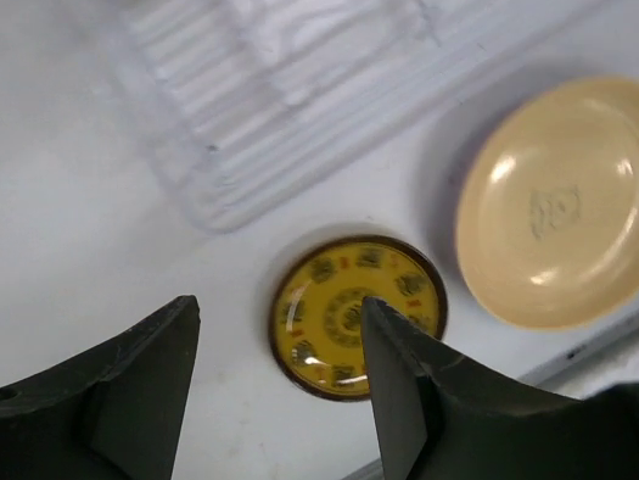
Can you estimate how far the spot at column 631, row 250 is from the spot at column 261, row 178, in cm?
31.5 cm.
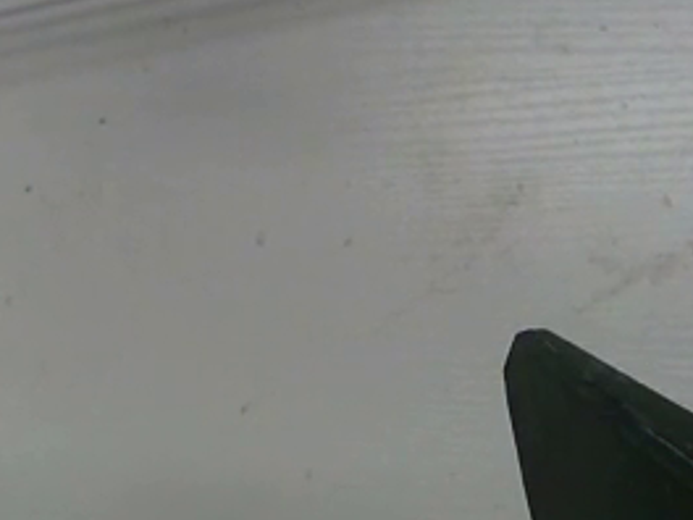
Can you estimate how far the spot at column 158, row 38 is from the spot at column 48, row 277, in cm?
10.2 cm.
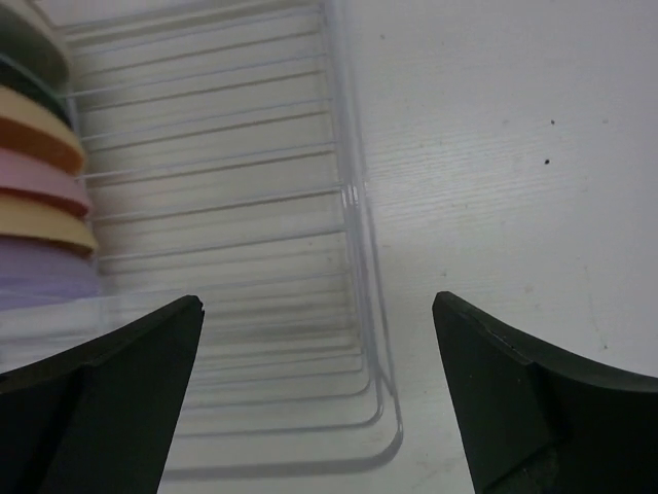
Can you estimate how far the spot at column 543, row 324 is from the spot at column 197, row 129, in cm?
28.7 cm.
